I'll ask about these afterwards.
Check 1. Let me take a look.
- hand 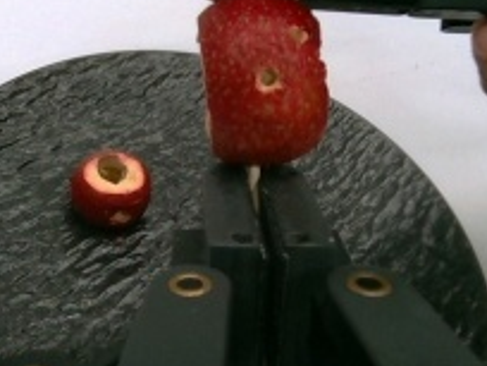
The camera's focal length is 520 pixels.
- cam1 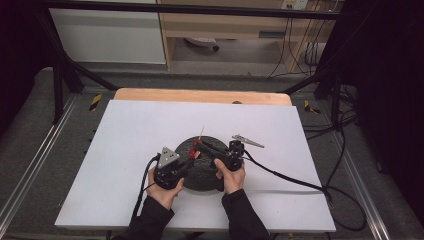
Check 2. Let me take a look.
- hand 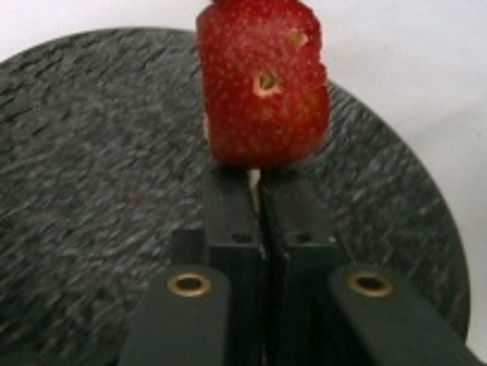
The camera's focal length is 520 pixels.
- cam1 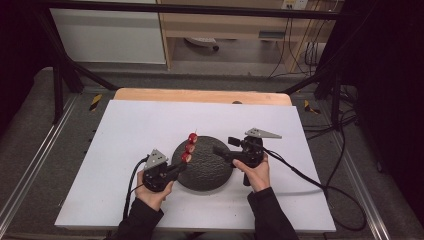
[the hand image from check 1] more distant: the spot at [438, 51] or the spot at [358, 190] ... the spot at [438, 51]
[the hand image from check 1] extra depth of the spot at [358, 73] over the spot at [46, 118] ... 5 inches
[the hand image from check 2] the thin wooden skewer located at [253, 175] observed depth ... 4 inches
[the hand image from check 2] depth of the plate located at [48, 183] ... 7 inches
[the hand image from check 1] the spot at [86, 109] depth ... 9 inches
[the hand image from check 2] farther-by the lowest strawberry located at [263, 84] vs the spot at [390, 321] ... 1 inch
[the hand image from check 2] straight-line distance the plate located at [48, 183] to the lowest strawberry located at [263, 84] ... 5 inches
